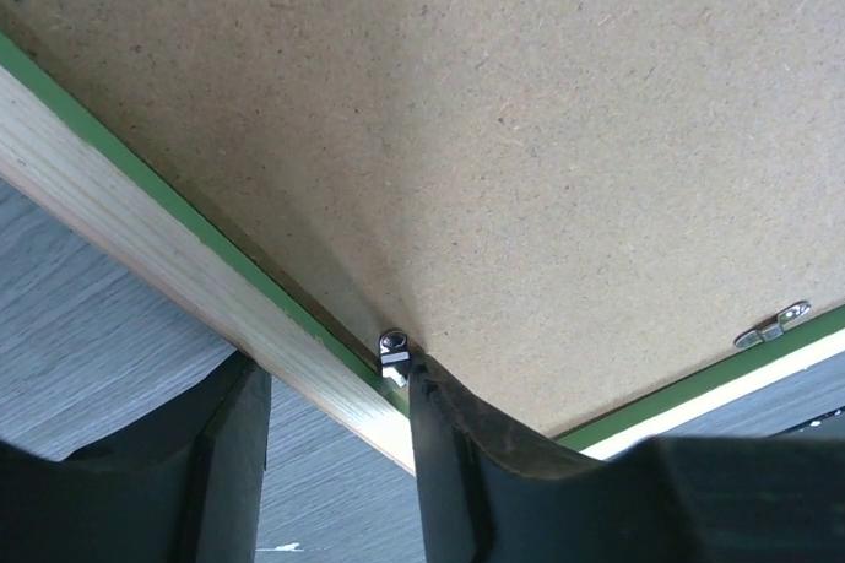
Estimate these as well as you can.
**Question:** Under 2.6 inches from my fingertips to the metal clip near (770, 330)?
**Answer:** No

